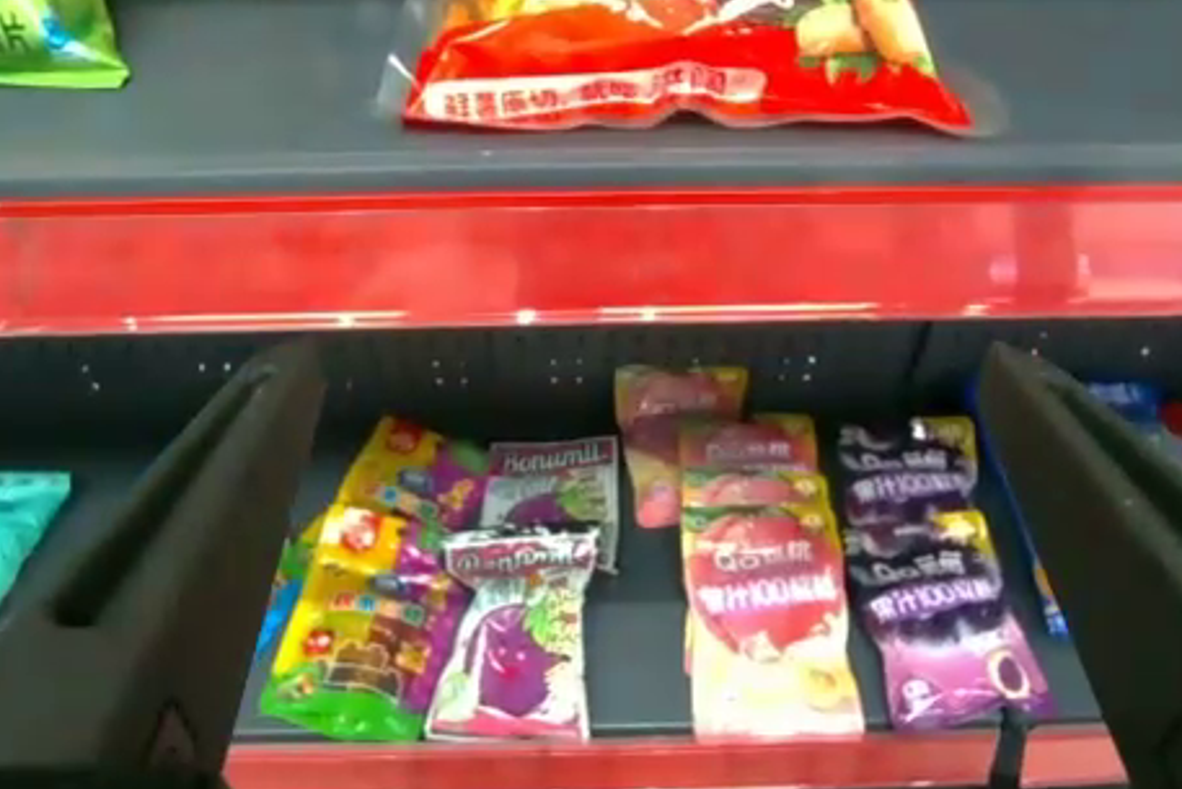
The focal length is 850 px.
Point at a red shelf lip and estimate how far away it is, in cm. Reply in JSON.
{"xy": [1113, 249], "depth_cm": 24.9}
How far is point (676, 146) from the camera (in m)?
0.250
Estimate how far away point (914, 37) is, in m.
0.251
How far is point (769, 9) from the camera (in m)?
0.248
